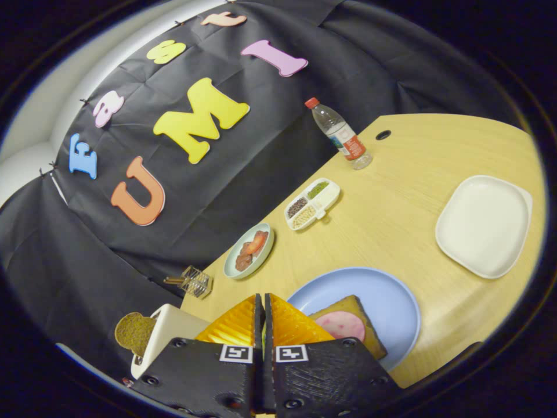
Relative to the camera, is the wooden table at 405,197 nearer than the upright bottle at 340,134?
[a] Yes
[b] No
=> a
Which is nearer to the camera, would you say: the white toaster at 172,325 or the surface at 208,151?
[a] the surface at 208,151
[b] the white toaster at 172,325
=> b
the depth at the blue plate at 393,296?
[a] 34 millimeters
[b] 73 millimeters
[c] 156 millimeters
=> c
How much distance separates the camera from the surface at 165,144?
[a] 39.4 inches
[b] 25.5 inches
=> b
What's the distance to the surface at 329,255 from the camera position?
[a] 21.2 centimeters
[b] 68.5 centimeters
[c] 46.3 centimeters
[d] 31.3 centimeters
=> d
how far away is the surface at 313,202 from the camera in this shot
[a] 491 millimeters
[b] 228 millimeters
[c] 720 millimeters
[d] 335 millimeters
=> a
